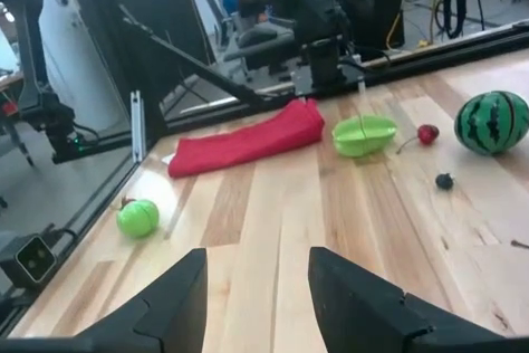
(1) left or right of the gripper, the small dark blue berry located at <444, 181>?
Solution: right
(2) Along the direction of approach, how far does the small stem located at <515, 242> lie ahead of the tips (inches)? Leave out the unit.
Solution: 5.8
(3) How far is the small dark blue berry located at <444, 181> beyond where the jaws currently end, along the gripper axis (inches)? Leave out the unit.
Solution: 9.3
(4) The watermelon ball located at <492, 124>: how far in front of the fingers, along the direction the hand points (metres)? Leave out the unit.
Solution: 0.256
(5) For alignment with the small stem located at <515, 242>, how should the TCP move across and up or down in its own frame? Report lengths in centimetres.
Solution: right 20.8, down 7.1
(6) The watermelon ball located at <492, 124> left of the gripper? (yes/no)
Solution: no
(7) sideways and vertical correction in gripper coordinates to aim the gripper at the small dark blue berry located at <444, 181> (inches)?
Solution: right 7.9, down 2.0
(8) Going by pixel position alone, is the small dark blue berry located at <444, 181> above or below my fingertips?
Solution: above
